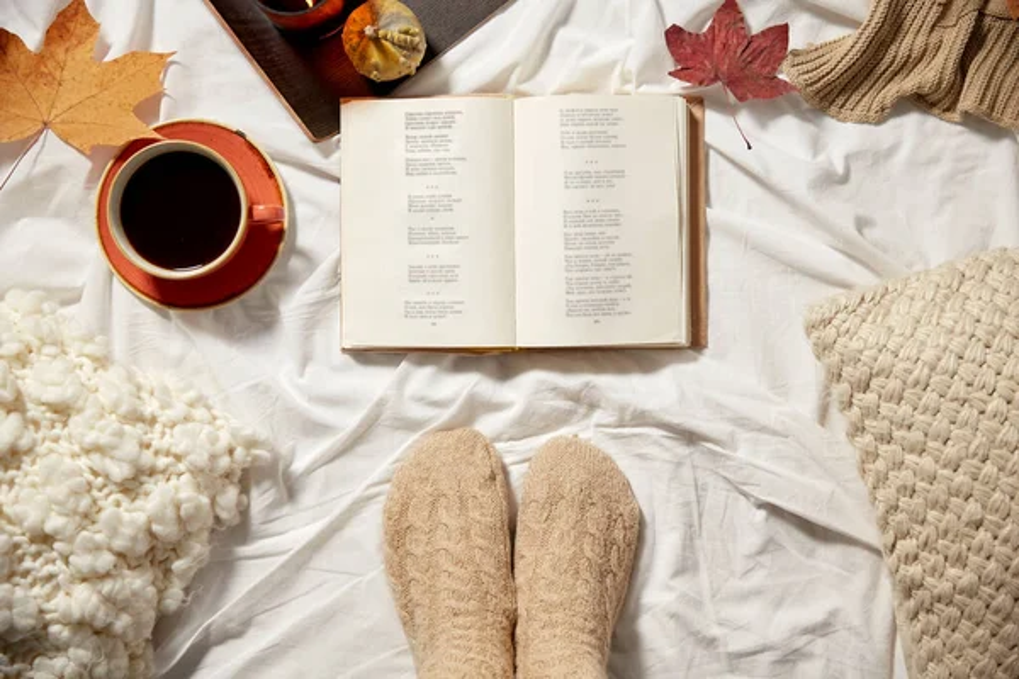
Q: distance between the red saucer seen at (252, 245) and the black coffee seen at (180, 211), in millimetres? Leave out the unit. 56
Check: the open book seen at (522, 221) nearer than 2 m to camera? yes
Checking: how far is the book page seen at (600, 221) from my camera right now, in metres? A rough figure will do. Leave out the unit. 0.91
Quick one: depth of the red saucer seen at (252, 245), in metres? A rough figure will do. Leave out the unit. 0.91
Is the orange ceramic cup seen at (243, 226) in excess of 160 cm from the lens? no
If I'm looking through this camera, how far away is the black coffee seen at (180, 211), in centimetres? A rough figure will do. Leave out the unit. 87
